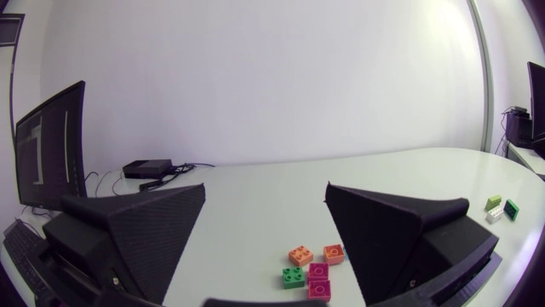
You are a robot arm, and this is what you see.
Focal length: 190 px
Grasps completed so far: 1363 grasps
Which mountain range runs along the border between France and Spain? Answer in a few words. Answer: the Pyrenees
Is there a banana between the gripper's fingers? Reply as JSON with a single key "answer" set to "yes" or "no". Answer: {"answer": "no"}
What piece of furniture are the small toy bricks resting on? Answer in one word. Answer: table
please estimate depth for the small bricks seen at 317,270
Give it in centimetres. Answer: 24.3 cm
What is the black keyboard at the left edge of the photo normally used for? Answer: typing on a computer
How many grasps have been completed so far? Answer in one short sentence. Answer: So far, 1363 grasps have been completed.
